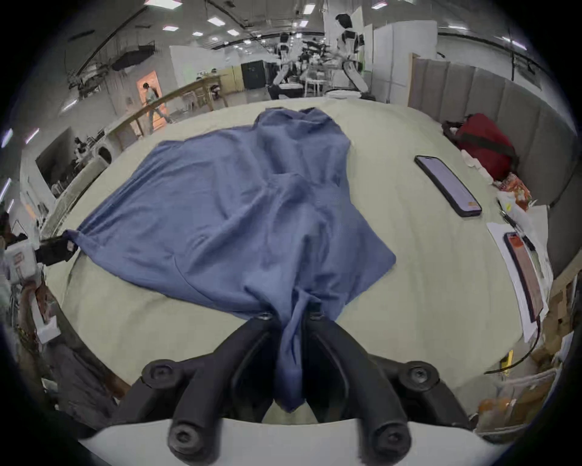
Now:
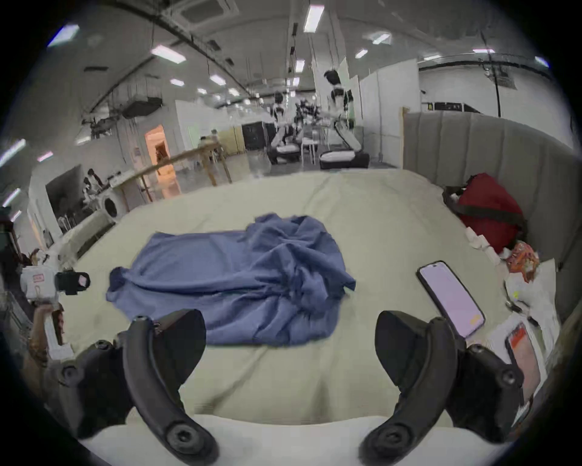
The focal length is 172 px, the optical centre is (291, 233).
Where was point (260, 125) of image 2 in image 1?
[261, 64]
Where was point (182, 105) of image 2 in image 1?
[176, 49]
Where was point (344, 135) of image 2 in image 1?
[352, 75]
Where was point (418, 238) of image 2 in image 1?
[416, 143]
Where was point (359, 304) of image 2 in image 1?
[361, 168]
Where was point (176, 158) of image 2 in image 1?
[172, 94]
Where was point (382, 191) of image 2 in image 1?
[385, 114]
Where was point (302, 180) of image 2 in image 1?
[307, 100]
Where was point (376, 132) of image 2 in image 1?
[386, 79]
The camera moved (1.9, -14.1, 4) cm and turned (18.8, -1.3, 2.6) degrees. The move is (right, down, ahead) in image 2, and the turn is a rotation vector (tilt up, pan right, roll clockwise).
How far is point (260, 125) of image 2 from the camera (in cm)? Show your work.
Match in image 1: (261, 64)
Lens distortion: too large to triangulate
Depth by eye ≈ 683.9 cm
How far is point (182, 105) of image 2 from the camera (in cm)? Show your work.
Match in image 1: (176, 49)
Lens distortion: too large to triangulate
Depth by eye ≈ 470.6 cm
